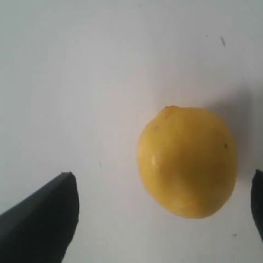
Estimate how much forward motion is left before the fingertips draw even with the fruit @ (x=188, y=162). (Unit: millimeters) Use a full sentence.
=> The approach depth from the fingertips to the fruit @ (x=188, y=162) is about 17 millimeters.
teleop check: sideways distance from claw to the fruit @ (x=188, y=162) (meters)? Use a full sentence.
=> The lateral offset of the fruit @ (x=188, y=162) from the gripper fingertips is 0.012 meters right.
